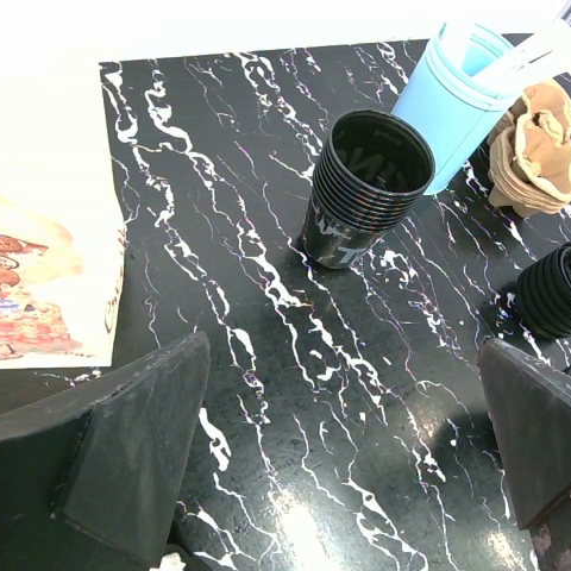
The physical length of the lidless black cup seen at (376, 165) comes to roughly 14.7 cm.
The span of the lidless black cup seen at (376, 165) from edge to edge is 8.0 cm.
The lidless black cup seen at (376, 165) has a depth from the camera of 41.9 cm.
